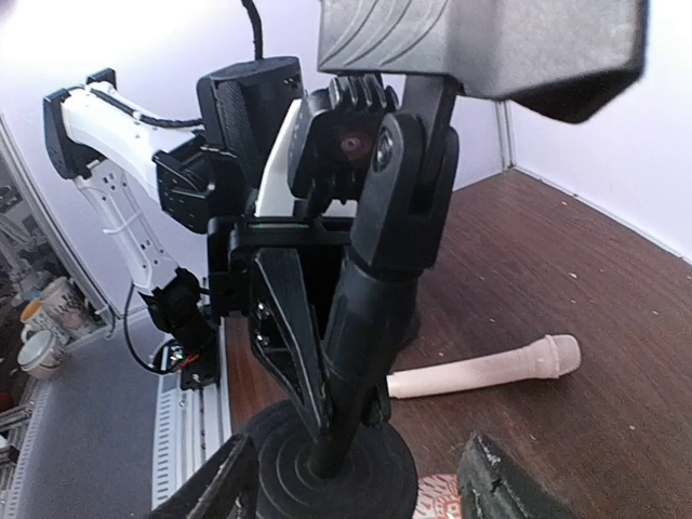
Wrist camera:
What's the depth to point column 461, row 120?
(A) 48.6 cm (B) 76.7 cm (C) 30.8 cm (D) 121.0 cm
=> B
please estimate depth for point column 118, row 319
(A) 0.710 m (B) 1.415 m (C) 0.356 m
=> A
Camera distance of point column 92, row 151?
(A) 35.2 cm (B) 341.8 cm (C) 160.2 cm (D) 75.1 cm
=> A
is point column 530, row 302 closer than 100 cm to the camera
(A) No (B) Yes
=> B
